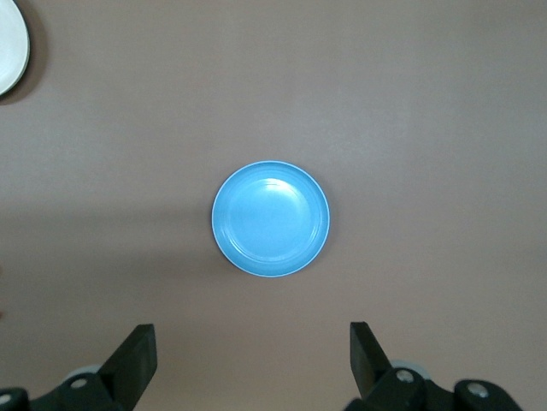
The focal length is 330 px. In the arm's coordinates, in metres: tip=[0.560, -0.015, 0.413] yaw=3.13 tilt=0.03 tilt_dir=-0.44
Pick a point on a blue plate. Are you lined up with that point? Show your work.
Blue plate: at (270, 207)
Going straight down, the gripper lands at: (273, 217)
Offset right in the image ≈ -0.005 m
Offset up in the image ≈ 0.017 m
Image right, in the arm's axes = (cos(yaw), sin(yaw)) = (cos(3.13), sin(3.13)) = (-1.000, 0.012)
Image up, in the arm's axes = (-sin(yaw), cos(yaw)) = (-0.012, -1.000)
Move = offset right · image right + offset up · image up = -0.005 · (-1.000, 0.012) + 0.017 · (-0.012, -1.000) = (0.005, -0.017) m
Target = tip + move = (0.560, -0.015) + (0.005, -0.017) = (0.565, -0.032) m
Length of the move = √(0.005² + (-0.017)²) = 0.018 m
Lined up (within 0.02 m)? 0.018 < 0.02, so yes
